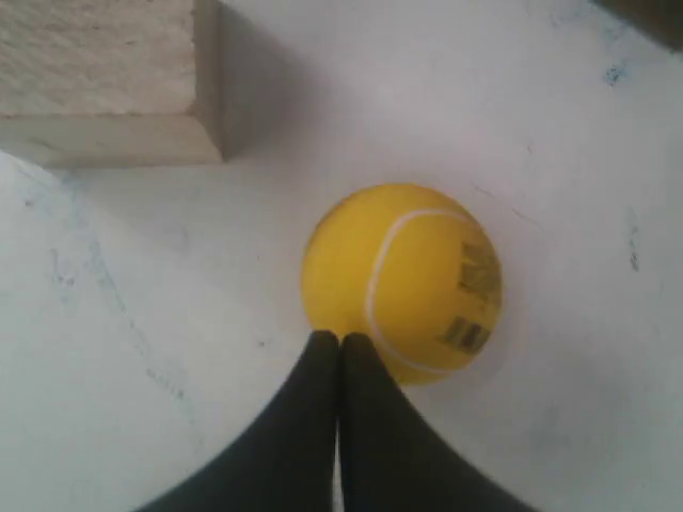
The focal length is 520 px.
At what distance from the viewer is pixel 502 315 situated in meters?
0.19

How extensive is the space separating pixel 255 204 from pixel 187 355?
57 millimetres

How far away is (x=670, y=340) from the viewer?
19.6 centimetres

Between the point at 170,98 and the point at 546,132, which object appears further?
the point at 546,132

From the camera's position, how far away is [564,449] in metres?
0.19

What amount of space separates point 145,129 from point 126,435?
0.334 ft

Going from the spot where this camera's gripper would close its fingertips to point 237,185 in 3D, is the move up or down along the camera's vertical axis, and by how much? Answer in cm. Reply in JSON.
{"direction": "up", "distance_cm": 4.9}

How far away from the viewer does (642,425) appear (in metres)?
0.19

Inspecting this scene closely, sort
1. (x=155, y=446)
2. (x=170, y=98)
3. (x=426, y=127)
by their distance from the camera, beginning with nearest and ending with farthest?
1. (x=170, y=98)
2. (x=155, y=446)
3. (x=426, y=127)

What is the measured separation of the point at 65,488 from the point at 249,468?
0.14 m

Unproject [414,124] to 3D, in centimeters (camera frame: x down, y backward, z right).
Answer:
(-4.0, -19.4, 2.8)

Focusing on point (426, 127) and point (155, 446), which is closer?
point (155, 446)

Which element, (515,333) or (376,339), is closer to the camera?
(376,339)

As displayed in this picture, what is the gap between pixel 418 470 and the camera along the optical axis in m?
0.07

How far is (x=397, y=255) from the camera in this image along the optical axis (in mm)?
131

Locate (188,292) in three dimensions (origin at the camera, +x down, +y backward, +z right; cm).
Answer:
(2.0, -18.0, -5.2)

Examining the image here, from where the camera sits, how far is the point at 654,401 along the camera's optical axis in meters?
0.19

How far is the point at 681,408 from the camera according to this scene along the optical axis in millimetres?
194

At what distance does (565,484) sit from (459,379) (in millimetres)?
52

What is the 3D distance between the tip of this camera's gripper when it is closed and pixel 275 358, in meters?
0.07

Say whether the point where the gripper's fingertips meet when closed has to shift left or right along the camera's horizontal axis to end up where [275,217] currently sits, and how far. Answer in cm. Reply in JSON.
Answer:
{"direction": "left", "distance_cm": 2.2}

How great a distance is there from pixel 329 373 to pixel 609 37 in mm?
184

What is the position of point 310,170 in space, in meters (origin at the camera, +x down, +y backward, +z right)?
(-0.023, -0.189, -0.011)

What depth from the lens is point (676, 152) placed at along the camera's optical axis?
0.668ft

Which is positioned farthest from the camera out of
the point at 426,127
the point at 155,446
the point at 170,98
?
the point at 426,127

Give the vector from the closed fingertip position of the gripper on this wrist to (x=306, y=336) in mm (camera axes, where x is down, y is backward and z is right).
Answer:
(4, -63, -11)

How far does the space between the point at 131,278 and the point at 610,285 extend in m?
0.17
